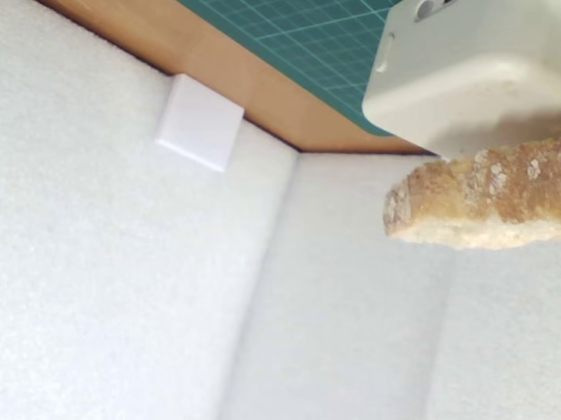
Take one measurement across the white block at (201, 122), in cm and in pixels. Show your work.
True size ≈ 7.7 cm
Edge pixels: (165, 106), (234, 138)
Size in the image = √((234 − 165)² + (138 − 106)²) = 76 px
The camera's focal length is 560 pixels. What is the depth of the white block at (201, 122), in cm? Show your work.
Distance = focal length × true size ÷ size in the image = 560 × 7.7 ÷ 76 = 56.7 cm
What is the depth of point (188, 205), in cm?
54.2
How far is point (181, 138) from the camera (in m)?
0.527
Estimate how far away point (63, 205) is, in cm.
46.4
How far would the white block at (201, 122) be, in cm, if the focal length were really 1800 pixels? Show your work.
Distance = focal length × true size ÷ size in the image = 1800 × 7.7 ÷ 76 = 182.4 cm
